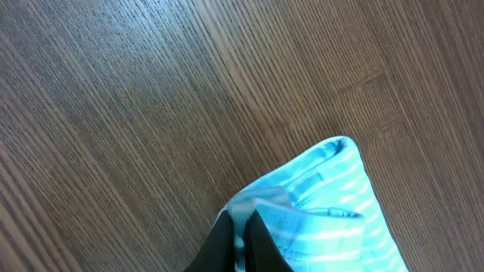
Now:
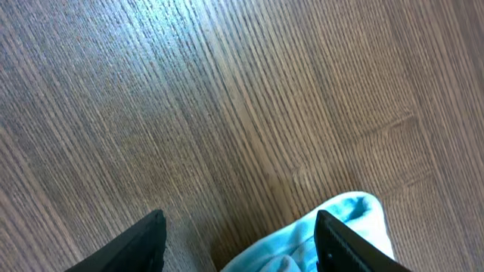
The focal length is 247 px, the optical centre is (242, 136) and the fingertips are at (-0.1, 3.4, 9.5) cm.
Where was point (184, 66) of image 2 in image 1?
[189, 47]
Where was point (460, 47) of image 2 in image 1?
[418, 11]
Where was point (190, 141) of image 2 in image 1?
[199, 107]
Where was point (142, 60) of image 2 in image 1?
[156, 45]
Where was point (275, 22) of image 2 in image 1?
[258, 4]
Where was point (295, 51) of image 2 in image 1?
[277, 26]
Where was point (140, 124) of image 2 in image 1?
[159, 96]
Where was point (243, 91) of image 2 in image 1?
[237, 63]
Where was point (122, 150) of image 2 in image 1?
[147, 118]
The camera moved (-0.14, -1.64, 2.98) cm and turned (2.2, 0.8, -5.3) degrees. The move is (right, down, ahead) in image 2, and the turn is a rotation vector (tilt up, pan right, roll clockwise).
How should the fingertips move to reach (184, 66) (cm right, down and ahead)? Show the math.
Match in image 1: (189, 47)
Lens distortion: small, but there's too little parallax to triangulate reliably
Depth by eye ≈ 11.1 cm
Right of the camera = (x - centre x) * depth / focal length = (184 - 242) * 11.1 / 247 = -2.6 cm
Down from the camera = (y - centre y) * depth / focal length = (66 - 136) * 11.1 / 247 = -3.1 cm
Offset = (right, down, depth) - fingertips = (-2.6, -3.1, 11.1) - (-0.1, 3.4, 9.5) = (-2.5, -6.5, 1.6) cm
Between the fingers? no
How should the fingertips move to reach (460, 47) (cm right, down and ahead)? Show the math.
Match in image 1: (418, 11)
Lens distortion: small
Corrected for the turn = (418, 11) rotated by (-2.2, -0.8, 5.3) degrees = (420, 40)
Disparity in x = 420 - 460 = -40 px
Pixels from centre = 420 - 242 = 178 px
Depth = (focal length * move right - pixels from centre * move ahead) / disparity = (247 * (-0.14) - 178 * 2.98) / (-40) = (-34.58 - 530.44) / (-40) = -565.02 / (-40) = 14.1 cm
Right of the camera ≈ 12.6 cm
Down from the camera ≈ -5.2 cm
Offset = (right, down, depth) - fingertips = (12.6, -5.2, 14.1) - (-0.1, 3.4, 9.5) = (12.7, -8.6, 4.6) cm
Between the fingers? no
